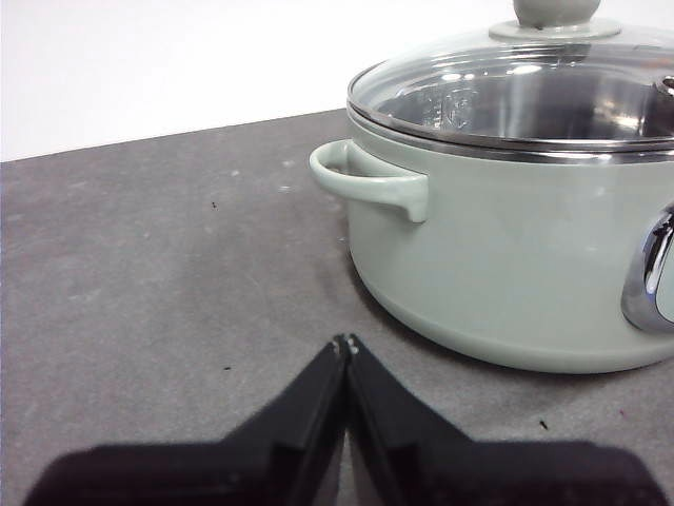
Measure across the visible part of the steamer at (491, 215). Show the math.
True size ≈ 18.8 cm
Edge pixels: (491, 26), (491, 363)
Apparent size = 363 − 26 = 337 px
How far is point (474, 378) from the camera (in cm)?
27.0
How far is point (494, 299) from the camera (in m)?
0.229
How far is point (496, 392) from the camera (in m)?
0.260
